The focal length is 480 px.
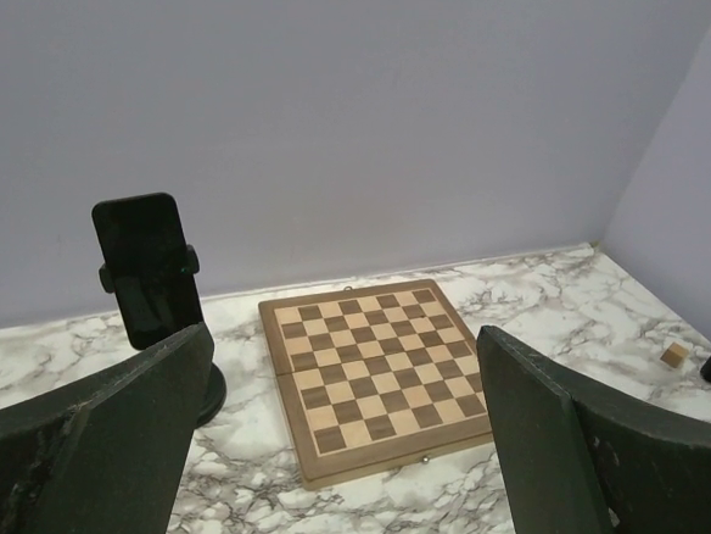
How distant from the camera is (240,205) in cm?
67.1

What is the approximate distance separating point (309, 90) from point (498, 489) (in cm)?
53.0

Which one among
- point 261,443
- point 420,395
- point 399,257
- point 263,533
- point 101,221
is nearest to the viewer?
point 101,221

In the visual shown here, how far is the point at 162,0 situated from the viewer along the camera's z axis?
19.71 inches

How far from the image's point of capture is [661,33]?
2.432 feet

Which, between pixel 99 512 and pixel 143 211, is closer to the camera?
pixel 99 512

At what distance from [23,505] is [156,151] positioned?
58.2 cm

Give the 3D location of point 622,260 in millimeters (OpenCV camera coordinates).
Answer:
(549, -14, 964)

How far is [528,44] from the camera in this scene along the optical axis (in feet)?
2.212

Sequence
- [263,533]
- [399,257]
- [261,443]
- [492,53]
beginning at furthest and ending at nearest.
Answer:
[399,257]
[492,53]
[261,443]
[263,533]

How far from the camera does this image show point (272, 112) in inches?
23.98

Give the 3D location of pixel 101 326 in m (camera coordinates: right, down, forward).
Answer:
(-0.354, 0.083, 0.665)

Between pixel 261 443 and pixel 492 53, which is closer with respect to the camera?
pixel 261 443

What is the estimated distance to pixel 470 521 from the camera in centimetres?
49.9

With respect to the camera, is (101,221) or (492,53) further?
(492,53)

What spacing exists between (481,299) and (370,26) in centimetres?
45.4

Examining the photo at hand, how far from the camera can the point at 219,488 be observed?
19.68 inches

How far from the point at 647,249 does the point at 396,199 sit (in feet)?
1.740

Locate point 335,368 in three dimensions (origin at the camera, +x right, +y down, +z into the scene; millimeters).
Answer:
(-26, 132, 615)

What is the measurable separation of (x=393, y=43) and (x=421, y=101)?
92 millimetres

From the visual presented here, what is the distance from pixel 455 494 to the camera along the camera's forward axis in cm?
52.1

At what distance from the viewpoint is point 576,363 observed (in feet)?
2.305

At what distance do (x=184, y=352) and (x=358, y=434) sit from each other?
449 millimetres
